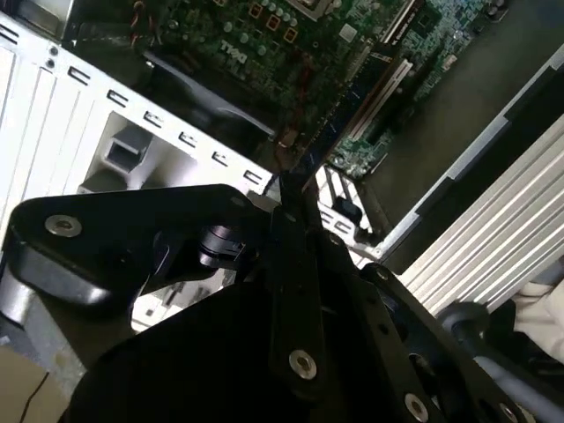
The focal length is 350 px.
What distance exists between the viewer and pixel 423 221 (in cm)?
23.4

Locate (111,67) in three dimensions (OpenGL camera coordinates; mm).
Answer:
(-101, 85, -205)

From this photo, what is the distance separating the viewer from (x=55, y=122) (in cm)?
37.4

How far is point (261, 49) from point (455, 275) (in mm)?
373

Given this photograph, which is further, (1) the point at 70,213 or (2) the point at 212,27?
(2) the point at 212,27

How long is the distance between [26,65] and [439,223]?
0.410m

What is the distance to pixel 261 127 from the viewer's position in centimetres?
21.8

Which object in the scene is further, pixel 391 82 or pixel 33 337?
pixel 391 82

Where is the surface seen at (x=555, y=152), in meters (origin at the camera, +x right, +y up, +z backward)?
(0.303, 0.065, -0.381)

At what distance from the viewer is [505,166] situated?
213 mm

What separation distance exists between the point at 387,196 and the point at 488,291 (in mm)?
272

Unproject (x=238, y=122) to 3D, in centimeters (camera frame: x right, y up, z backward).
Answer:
(-2.7, 5.6, -22.1)

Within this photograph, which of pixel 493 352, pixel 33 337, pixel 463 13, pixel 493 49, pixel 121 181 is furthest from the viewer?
pixel 493 352

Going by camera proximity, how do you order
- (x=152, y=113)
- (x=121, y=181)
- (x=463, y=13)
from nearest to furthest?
(x=152, y=113) → (x=463, y=13) → (x=121, y=181)

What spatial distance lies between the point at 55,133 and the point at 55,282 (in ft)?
1.281

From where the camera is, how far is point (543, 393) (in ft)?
1.408

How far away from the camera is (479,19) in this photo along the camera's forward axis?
1.006ft

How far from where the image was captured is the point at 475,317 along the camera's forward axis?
0.484 metres

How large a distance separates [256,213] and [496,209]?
0.404 meters

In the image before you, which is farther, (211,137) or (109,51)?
(109,51)

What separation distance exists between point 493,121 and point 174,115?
0.188 m

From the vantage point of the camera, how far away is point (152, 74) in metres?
0.209

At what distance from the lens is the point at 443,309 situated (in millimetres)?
492
